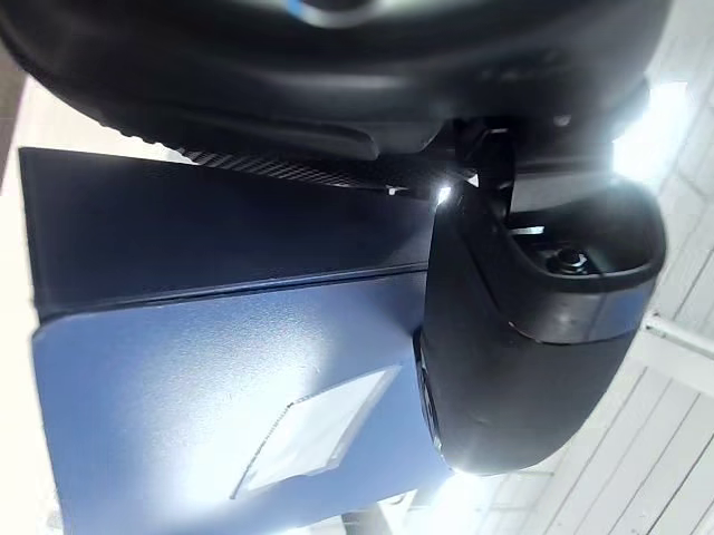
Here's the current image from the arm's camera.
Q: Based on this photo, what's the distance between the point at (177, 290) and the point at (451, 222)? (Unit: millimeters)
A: ~60 mm
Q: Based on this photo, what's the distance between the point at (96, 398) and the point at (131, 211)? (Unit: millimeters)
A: ~46 mm
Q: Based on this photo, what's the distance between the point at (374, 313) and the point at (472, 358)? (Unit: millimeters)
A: ~35 mm
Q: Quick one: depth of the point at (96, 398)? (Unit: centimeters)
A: I'd say 7.8 cm.
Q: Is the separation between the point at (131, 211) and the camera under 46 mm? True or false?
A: false
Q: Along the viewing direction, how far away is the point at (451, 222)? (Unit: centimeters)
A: 6.3 cm.
